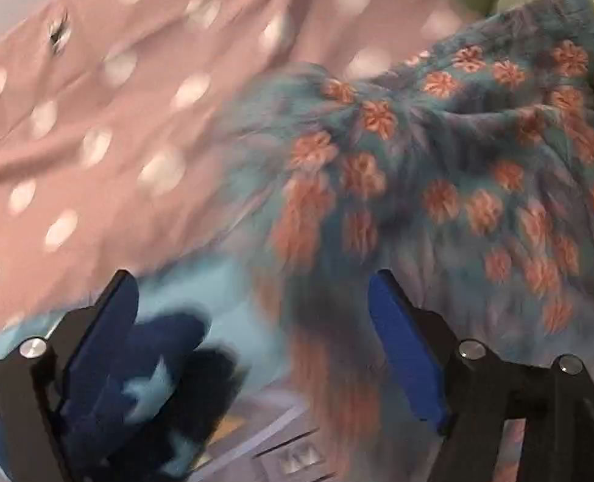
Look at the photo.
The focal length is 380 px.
quick q: the point at column 155, row 392 under 460 millimeters from the cam? Yes or no?
Yes.

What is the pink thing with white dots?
It is a piece of polka-dot fabric.

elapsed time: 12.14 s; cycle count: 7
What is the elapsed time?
12.14 s

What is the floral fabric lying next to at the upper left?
The pink dotted fabric

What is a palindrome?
A palindrome is a word or phrase that reads the same forwards and backwards.

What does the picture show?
A gripper with blue-lined fingers is above a pile of patterned fabrics, including a teal floral one and a pink one with white dots.

Estimate depth: the surface at column 268, row 416. (in mm) Roughly is fine. Just the number.
256

